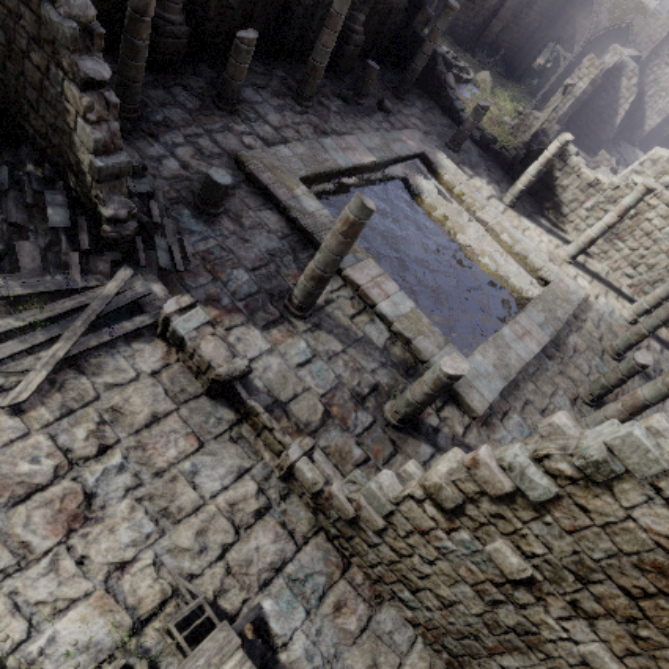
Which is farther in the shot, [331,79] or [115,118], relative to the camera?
[331,79]

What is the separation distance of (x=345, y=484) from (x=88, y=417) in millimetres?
4459

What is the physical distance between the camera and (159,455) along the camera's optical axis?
27.5 ft

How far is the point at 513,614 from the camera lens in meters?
7.02

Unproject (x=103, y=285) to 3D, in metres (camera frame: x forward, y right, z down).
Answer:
(9.76, -4.44, -0.90)

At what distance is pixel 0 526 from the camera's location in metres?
6.76

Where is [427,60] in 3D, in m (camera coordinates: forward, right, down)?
(22.21, 3.94, -11.49)

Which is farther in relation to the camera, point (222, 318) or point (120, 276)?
point (222, 318)

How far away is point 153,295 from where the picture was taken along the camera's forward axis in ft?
33.3

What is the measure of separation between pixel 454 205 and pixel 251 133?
8.47 metres

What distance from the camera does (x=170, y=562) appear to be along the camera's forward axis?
7.47m

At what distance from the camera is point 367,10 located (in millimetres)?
20747

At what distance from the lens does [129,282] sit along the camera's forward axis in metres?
9.93

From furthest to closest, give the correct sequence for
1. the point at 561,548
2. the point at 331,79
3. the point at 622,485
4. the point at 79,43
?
the point at 331,79
the point at 79,43
the point at 561,548
the point at 622,485

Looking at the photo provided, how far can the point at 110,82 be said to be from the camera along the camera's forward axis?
1394cm

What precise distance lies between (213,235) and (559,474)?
9.36 meters

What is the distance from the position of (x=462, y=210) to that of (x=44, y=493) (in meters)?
17.3

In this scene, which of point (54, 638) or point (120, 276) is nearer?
point (54, 638)

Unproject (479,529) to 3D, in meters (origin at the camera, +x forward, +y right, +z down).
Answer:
(6.80, 2.01, 2.72)

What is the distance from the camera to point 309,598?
8103mm

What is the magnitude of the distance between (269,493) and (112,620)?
10.2 ft

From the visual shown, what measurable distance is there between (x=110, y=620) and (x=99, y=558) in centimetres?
87

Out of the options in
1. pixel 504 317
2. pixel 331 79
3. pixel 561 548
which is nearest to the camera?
pixel 561 548
